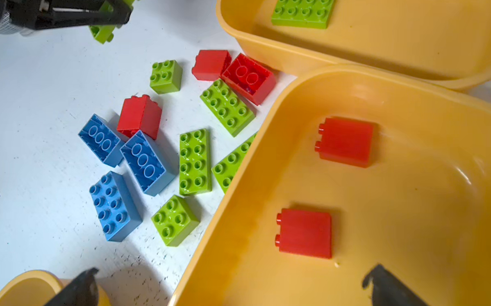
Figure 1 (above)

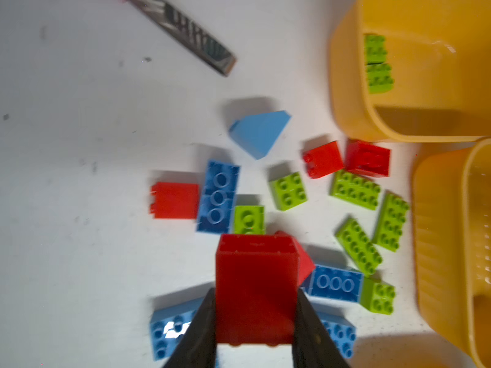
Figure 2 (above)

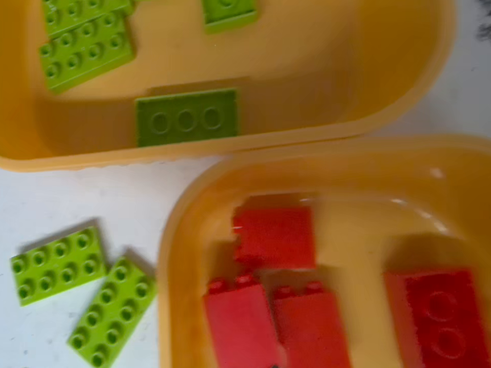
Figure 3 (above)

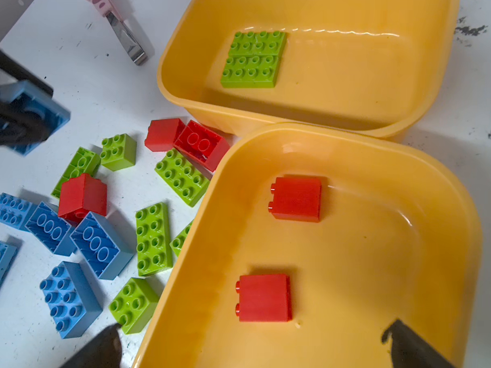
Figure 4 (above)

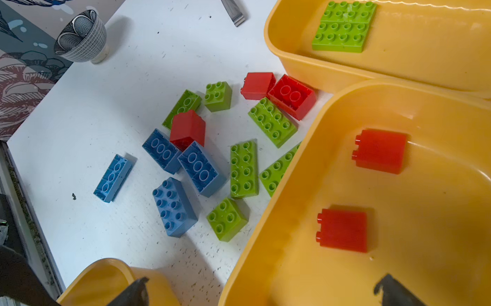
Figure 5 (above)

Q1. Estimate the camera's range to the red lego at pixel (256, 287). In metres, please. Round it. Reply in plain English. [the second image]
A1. The image puts the red lego at pixel (256, 287) at a depth of 0.08 m.

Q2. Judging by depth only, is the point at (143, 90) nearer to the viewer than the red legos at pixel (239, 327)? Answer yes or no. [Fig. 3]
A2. no

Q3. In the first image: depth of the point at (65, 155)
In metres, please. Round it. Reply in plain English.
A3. The depth at the point at (65, 155) is 0.36 m.

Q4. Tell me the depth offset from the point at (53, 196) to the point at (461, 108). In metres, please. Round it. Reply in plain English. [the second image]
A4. The additional distance from the camera to the point at (461, 108), beyond the point at (53, 196), is 0.10 m.

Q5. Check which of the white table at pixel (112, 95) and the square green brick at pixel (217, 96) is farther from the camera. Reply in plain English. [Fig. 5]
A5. In terms of distance to the camera, between the white table at pixel (112, 95) and the square green brick at pixel (217, 96) the larger belongs to the white table.

